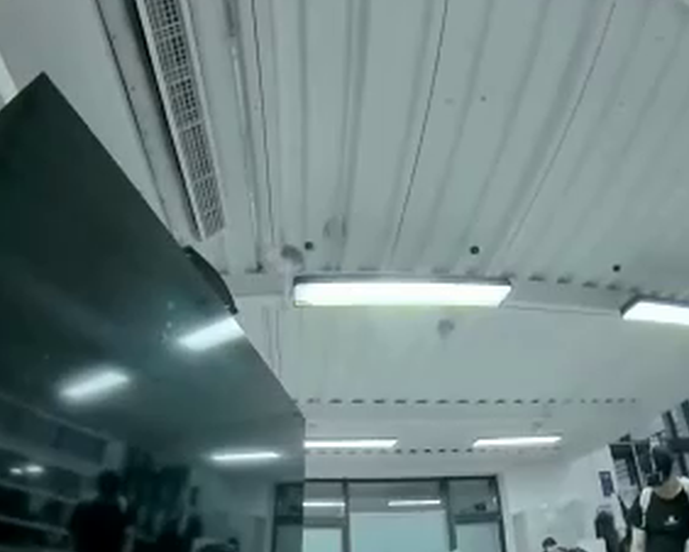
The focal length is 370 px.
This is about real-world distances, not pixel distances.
How far is point (543, 279) to point (313, 203)? Say it as you would aloud.
one hundred seventy-five centimetres
How far apart, point to point, are point (550, 494) and point (382, 387)? Say it as you would aloud.
three hundred fifty-four centimetres
How far is point (142, 316) from me, looking through this camera? Say it as you would aloud.
forty-seven centimetres
